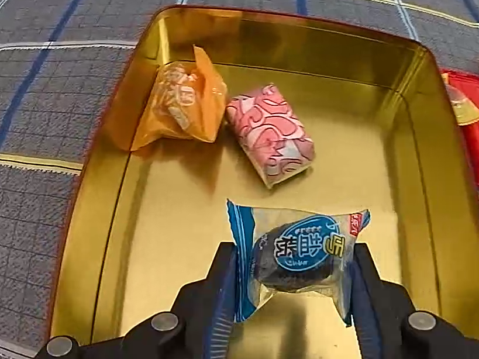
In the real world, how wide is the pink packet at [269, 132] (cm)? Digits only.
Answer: 3.4
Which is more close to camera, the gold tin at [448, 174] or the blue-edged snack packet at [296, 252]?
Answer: blue-edged snack packet
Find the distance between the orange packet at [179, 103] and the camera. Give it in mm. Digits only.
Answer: 178
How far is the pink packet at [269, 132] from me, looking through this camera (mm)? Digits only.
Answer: 186
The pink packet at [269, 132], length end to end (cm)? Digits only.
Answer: 5.3
